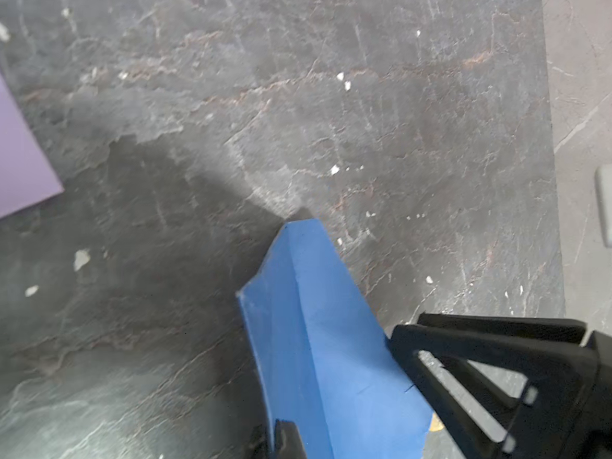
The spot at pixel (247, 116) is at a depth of 16.5cm.
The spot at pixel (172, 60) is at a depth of 14.0cm.
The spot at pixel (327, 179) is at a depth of 20.0cm.
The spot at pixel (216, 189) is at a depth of 15.0cm.
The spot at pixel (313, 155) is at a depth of 19.4cm.
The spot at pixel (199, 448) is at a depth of 13.4cm.
